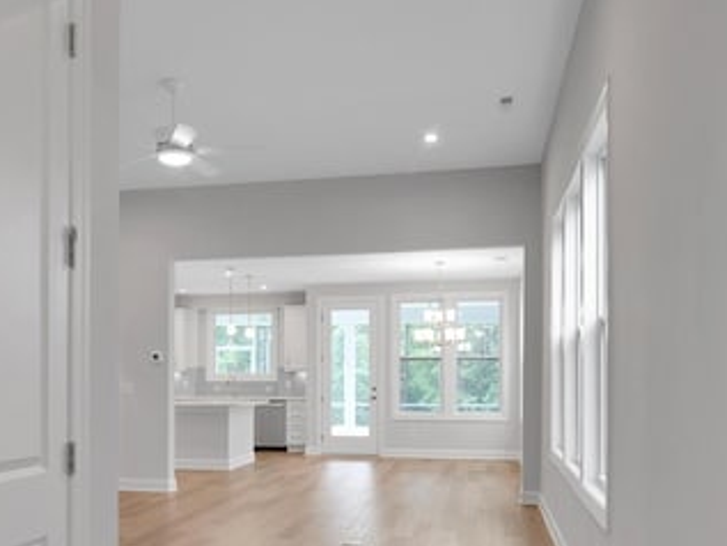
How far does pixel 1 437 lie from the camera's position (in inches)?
77.1

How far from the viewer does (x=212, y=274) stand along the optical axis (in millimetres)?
10603

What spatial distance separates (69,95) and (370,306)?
31.2 feet

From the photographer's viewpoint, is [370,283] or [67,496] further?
[370,283]

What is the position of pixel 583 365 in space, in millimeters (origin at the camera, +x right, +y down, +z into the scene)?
(1182, 505, 4670)

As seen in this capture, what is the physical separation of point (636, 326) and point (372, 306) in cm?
886

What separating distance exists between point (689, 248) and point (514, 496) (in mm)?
6061

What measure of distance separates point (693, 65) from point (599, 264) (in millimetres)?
2105

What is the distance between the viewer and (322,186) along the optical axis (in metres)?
7.70

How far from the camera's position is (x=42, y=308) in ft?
7.07

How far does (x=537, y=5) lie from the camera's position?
4.03m

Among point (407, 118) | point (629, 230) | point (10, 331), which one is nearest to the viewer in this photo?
point (10, 331)

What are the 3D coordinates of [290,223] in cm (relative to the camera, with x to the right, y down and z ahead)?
(-69, -46, 773)

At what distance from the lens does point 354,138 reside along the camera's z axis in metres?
6.30

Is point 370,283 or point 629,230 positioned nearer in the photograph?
point 629,230

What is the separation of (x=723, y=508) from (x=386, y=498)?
600cm

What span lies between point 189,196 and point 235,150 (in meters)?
1.58

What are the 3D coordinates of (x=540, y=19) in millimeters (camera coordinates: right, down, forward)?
(851, -1238, 4198)

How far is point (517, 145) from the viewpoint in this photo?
6664 mm

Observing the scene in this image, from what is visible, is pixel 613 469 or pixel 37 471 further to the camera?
pixel 613 469

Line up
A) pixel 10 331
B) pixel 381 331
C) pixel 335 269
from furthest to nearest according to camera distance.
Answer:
pixel 381 331 > pixel 335 269 > pixel 10 331

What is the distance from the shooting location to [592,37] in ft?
12.4

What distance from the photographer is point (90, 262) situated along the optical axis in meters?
2.42
